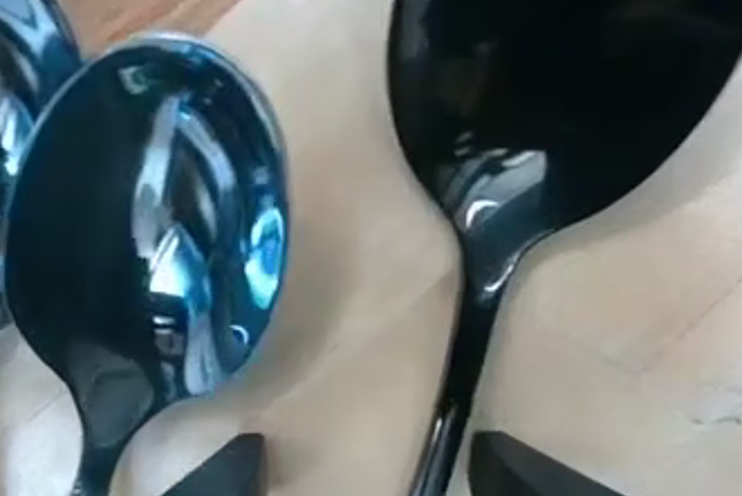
Q1. Tell me whether the dark spoon at pixel (570, 32) needs to go down or up in the image to reach the silver spoon at pixel (146, 221).
A1. Down

Q2. Imagine someone sliding the dark spoon at pixel (570, 32) over to the silver spoon at pixel (146, 221). Right or left, in the image?
A2. Left

